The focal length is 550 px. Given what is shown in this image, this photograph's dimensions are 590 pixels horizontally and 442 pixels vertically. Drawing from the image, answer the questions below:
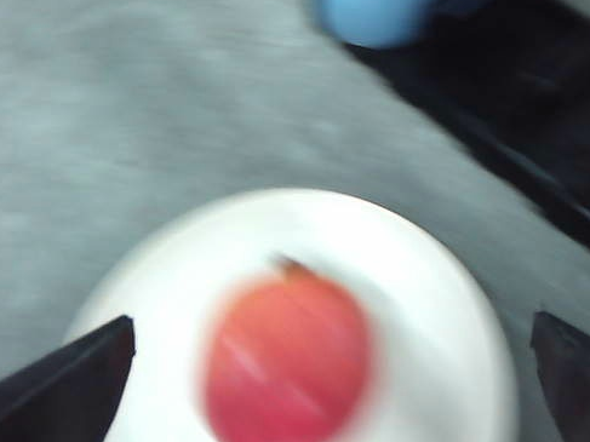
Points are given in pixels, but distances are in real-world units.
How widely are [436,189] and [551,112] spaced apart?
76 mm

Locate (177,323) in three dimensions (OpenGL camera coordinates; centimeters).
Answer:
(-5.9, -5.2, -28.6)

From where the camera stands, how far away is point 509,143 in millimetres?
279

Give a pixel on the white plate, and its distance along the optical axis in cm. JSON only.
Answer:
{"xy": [437, 311], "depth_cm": 26.6}

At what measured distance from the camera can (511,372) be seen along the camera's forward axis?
0.25 metres

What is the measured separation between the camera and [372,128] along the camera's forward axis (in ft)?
1.08

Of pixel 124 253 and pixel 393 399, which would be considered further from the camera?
pixel 124 253

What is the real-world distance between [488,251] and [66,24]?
34.0 cm

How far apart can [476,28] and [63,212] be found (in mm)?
271

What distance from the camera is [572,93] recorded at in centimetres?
29.7

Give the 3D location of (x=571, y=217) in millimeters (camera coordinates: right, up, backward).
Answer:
(139, 2, -268)

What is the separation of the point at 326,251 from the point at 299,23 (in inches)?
6.87

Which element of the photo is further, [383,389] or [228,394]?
[383,389]

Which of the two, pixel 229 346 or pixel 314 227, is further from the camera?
pixel 314 227

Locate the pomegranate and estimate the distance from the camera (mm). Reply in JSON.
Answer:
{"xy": [286, 362], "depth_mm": 218}

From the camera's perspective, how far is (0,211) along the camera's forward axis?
0.35m

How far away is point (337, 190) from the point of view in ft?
1.03

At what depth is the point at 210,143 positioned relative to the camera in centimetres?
34.3

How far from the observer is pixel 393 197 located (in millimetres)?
305
